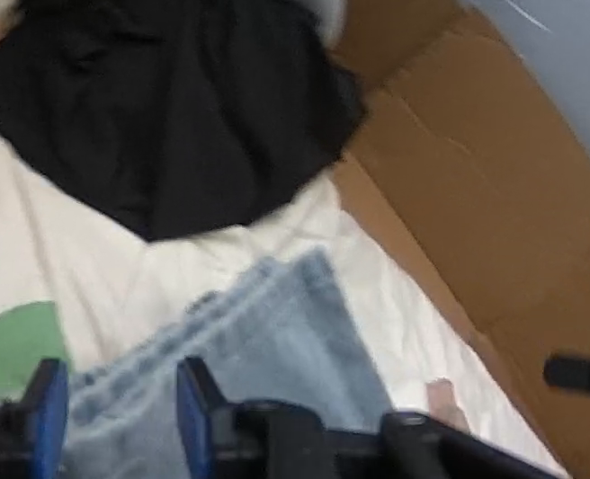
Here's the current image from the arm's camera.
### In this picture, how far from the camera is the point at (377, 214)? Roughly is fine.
73 centimetres.

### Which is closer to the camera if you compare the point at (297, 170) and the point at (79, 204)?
The point at (79, 204).

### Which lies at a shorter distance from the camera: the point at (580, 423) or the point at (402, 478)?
The point at (402, 478).

